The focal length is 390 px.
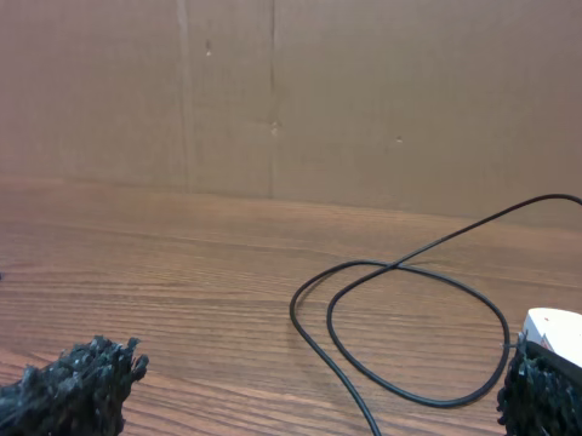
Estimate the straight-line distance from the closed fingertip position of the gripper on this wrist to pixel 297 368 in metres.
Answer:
0.250

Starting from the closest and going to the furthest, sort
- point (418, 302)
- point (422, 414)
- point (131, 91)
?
point (422, 414), point (418, 302), point (131, 91)

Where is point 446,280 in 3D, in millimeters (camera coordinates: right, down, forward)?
(178, 71, 436)

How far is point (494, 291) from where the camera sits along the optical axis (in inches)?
16.50

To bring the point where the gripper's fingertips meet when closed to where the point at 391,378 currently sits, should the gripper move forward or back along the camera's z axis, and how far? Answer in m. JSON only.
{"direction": "forward", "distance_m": 0.221}

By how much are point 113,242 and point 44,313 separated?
0.138 meters

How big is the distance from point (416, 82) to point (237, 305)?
381 millimetres

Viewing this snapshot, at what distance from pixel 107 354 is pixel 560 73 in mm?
603

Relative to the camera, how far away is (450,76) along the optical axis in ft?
1.706

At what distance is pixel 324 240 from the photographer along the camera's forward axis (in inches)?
20.53

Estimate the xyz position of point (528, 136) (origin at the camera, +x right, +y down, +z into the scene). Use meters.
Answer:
(0.333, -0.115, 0.525)

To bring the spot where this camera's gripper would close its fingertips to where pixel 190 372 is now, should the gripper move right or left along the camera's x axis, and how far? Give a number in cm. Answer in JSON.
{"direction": "left", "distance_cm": 8.8}

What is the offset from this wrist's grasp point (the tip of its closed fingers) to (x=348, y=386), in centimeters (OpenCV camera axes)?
(3.7, 9.4, 20.2)

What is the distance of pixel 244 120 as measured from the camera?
0.608 m

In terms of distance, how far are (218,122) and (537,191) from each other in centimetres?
49.1

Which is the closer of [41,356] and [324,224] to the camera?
[41,356]

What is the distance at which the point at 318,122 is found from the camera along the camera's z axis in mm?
585

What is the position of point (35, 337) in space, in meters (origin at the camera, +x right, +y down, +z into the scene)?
(-0.227, 0.106, 0.367)

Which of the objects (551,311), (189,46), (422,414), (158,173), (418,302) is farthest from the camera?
(158,173)

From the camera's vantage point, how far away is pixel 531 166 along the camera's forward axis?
54.0cm

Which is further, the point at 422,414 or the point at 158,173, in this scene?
the point at 158,173

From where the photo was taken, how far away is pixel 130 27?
59.2 centimetres

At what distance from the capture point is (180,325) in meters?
0.378

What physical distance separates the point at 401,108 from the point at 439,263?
0.228 m

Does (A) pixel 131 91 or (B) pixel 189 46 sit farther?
(A) pixel 131 91

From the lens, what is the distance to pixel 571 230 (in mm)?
549

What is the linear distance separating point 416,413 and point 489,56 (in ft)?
1.483
